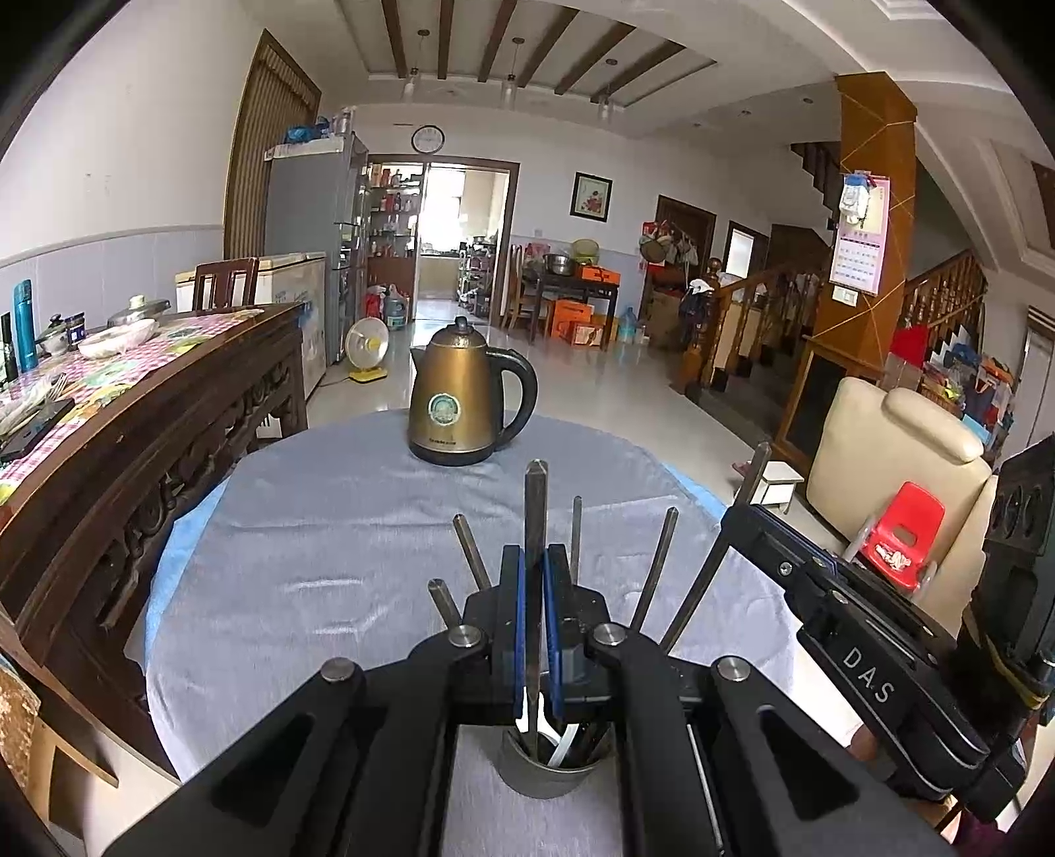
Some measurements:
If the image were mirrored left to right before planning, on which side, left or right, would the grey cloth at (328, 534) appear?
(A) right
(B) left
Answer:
(A) right
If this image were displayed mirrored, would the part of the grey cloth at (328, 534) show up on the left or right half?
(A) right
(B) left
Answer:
(A) right
